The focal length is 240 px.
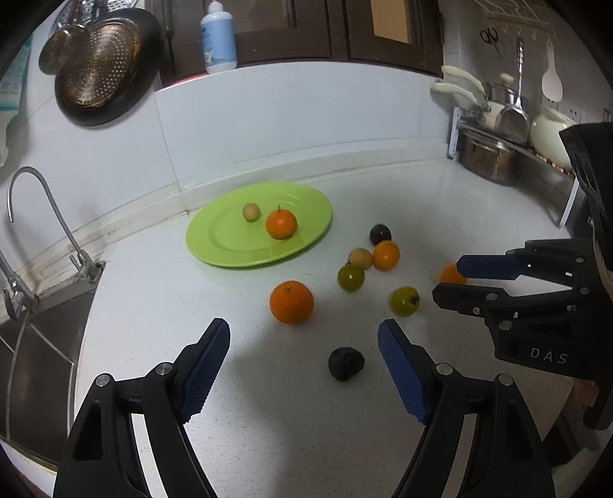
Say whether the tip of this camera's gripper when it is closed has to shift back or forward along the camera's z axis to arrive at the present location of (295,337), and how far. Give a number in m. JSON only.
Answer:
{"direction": "forward", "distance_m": 0.075}

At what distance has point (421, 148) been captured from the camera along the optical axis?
0.515 metres

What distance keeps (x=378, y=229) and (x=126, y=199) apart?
449mm

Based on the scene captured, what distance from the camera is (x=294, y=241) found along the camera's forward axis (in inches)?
11.34

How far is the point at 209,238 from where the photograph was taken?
31.5cm

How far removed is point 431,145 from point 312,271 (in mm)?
537

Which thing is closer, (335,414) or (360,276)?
(335,414)

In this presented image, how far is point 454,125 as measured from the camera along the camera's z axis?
0.474m

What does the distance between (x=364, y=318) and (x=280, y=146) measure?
1.172 feet

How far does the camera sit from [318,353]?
7.53 inches

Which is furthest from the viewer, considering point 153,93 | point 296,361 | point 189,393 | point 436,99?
point 436,99

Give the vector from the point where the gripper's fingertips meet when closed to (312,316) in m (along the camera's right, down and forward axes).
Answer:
(0.008, 0.020, 0.090)

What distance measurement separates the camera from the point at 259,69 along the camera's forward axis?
1.004 ft

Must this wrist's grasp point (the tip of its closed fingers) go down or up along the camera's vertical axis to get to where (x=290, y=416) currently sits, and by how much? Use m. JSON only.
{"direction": "down", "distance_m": 0.085}

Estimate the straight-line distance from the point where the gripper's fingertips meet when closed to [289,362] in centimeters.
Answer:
7.8

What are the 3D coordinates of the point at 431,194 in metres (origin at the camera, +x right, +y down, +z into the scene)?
(0.243, -0.124, 0.390)

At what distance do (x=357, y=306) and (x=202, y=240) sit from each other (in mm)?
223

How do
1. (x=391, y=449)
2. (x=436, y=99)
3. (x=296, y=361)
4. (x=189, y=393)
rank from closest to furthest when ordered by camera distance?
(x=189, y=393) < (x=391, y=449) < (x=296, y=361) < (x=436, y=99)

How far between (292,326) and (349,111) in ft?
1.428

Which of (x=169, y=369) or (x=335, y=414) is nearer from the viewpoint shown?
(x=169, y=369)

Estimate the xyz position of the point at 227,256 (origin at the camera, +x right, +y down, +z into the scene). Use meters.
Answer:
(-0.093, -0.004, 0.276)

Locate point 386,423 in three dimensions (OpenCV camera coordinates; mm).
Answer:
(62, 123, 138)

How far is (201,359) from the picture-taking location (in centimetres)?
7.8

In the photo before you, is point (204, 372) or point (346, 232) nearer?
point (204, 372)

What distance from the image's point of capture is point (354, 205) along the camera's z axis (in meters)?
0.369

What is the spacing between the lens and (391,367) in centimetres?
9.1

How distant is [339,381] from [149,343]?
0.197 m
